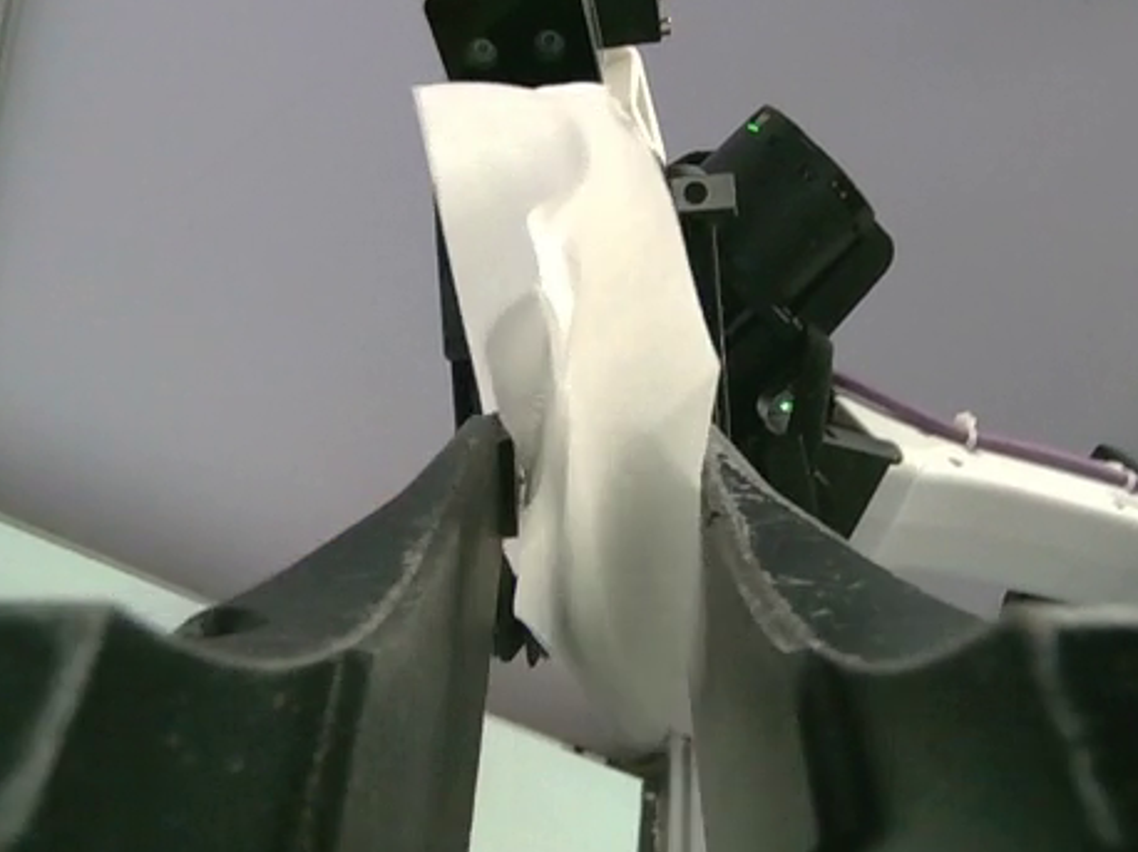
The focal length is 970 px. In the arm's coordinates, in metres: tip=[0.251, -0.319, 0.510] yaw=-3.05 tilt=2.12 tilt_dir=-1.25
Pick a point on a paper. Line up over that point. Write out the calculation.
Paper: pixel (567, 252)
Spot straight below the gripper: (587, 438)
Offset right in the image ~ -0.012 m
Offset up in the image ~ 0.010 m
Image right, in the arm's axes = (cos(yaw), sin(yaw)) = (cos(-3.05), sin(-3.05)) = (-0.996, -0.091)
Image up, in the arm's axes = (-sin(yaw), cos(yaw)) = (0.091, -0.996)
Move = offset right * image right + offset up * image up = -0.012 * (-0.996, -0.091) + 0.010 * (0.091, -0.996) = (0.013, -0.009) m
Goal = tip + move = (0.251, -0.319) + (0.013, -0.009) = (0.264, -0.328) m
Length of the move = sqrt(0.013**2 + (-0.009)**2) = 0.016 m
Lined up to begin with (within 0.02 m)? 0.016 < 0.02, so yes
